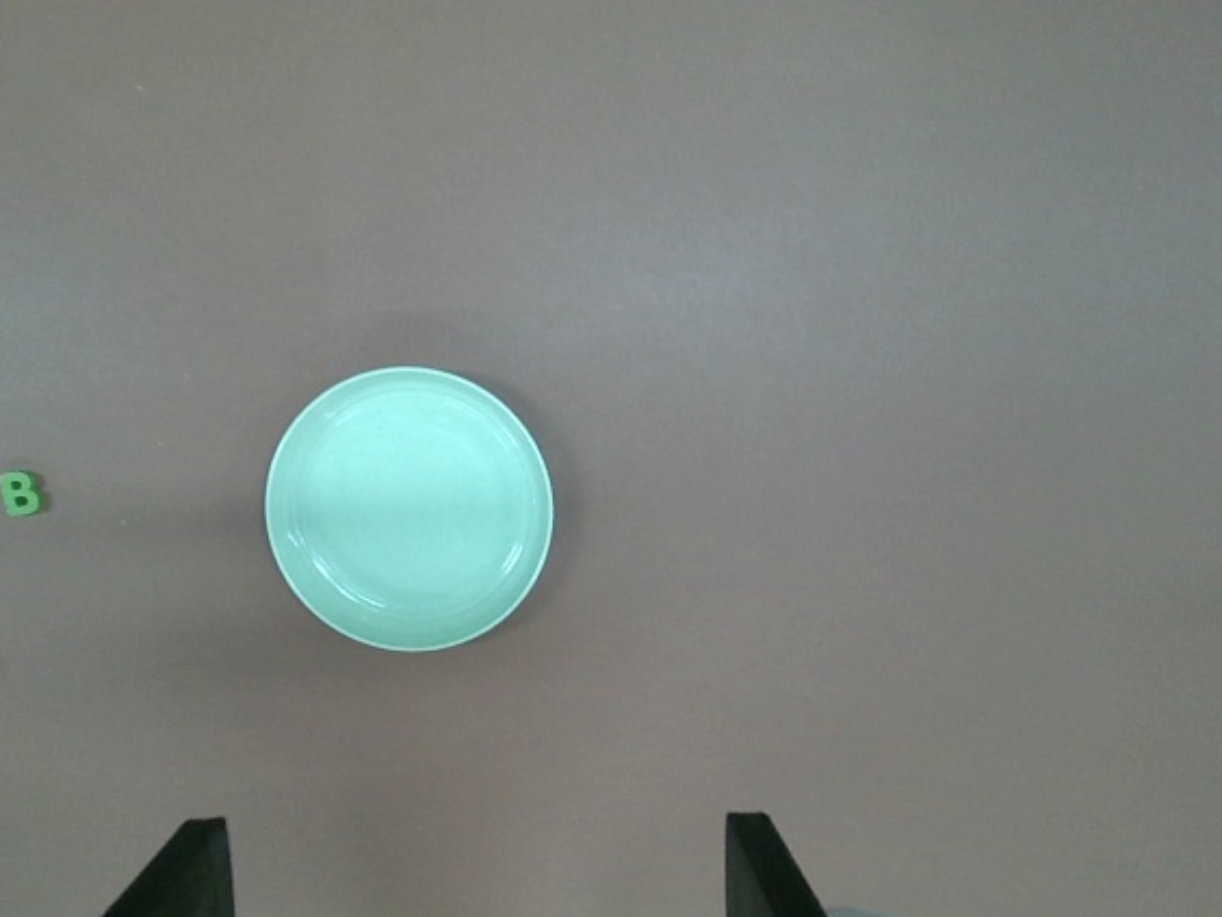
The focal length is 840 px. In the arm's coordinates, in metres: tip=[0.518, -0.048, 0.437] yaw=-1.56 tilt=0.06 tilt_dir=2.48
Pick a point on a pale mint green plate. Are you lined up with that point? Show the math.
Pale mint green plate: pixel (410, 493)
Going straight down, the gripper lands at: (535, 510)
Error right in the image: about -0.088 m
Error up in the image: about 0.011 m
Image right, in the arm's axes = (cos(yaw), sin(yaw)) = (cos(-1.56), sin(-1.56)) = (0.011, -1.000)
Image up, in the arm's axes = (-sin(yaw), cos(yaw)) = (1.000, 0.011)
Move = error right * image right + error up * image up = -0.088 * (0.011, -1.000) + 0.011 * (1.000, 0.011) = (0.010, 0.088) m
New position = tip + move = (0.518, -0.048) + (0.010, 0.088) = (0.528, 0.040) m
Distance to move = sqrt(0.010^2 + 0.088^2) = 0.089 m
Lined up (within 0.02 m)? 0.089 >= 0.02, so no
